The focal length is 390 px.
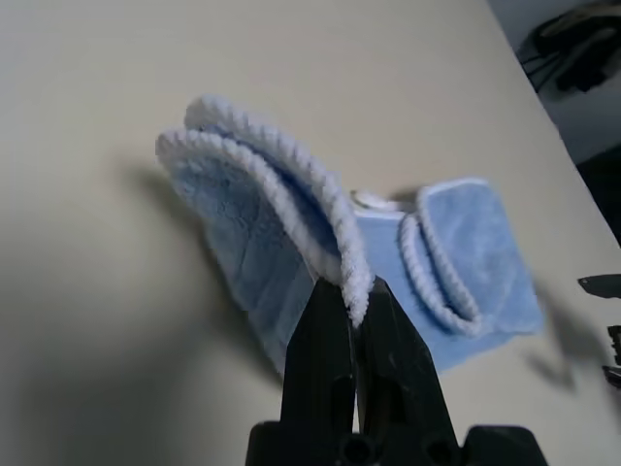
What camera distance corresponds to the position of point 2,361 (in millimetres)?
133

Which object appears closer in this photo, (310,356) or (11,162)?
(310,356)

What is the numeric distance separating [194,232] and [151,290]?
1.46 inches

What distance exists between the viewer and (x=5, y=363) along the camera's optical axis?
0.436 feet

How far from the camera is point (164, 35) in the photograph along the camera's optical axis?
237 mm

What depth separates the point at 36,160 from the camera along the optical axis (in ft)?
0.540

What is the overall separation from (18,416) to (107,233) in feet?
0.247

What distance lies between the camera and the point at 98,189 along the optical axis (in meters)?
0.175

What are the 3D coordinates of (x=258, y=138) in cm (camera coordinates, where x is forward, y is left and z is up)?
(11.8, 1.6, 3.0)

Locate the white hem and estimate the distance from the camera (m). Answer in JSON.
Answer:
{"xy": [334, 249], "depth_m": 0.113}

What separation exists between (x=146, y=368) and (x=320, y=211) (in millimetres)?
104

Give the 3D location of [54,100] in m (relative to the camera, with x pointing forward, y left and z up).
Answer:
(0.181, 0.122, 0.065)

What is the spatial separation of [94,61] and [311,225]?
16.9 cm

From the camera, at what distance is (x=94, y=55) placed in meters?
0.202

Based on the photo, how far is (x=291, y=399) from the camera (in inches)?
2.86

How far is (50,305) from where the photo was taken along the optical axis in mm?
148

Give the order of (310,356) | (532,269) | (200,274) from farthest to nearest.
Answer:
(532,269), (200,274), (310,356)

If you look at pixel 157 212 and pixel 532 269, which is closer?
pixel 157 212
